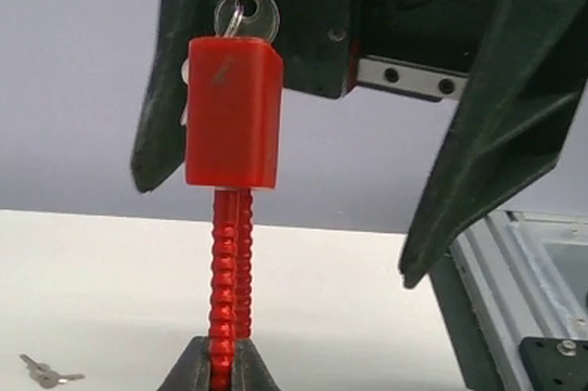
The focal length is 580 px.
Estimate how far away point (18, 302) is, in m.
0.511
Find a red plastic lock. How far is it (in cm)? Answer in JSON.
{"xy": [235, 72], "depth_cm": 11.7}
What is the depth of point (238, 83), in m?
0.117
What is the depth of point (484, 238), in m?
0.618
